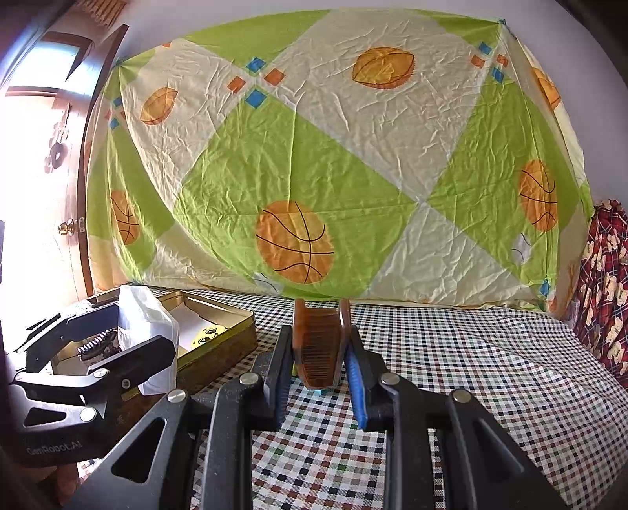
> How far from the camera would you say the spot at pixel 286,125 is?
Approximately 40.4cm.
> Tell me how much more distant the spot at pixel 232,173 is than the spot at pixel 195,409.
Approximately 37.5cm.
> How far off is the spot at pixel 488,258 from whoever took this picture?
Approximately 39.5cm.
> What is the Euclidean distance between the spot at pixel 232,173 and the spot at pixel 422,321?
Approximately 46.2cm.
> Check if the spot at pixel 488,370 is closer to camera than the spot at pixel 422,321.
Yes.
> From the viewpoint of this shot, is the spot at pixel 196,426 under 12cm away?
Yes.
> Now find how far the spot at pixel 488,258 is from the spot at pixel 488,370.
Approximately 24.6cm.
